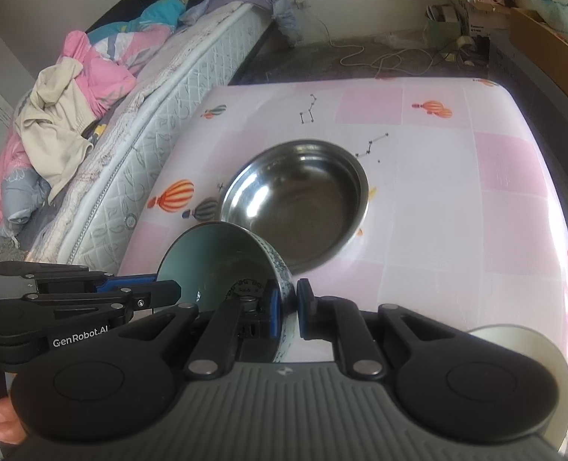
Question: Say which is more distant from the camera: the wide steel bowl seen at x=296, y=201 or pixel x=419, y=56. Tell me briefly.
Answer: pixel x=419, y=56

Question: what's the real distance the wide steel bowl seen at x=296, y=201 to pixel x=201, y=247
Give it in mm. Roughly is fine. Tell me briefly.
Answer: I'd say 157mm.

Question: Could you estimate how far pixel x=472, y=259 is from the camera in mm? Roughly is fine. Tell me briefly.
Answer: I'd estimate 228mm.

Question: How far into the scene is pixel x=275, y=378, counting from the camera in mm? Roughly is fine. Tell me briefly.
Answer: It's 54mm away.

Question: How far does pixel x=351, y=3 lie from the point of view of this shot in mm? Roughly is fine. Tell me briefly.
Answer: Maybe 1140mm.

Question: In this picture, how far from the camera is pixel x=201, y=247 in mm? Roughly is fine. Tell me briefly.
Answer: Roughly 191mm.

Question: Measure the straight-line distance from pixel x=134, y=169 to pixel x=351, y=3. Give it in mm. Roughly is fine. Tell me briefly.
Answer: My estimate is 1424mm.

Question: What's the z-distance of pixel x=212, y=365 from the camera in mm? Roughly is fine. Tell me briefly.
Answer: It's 57mm away.

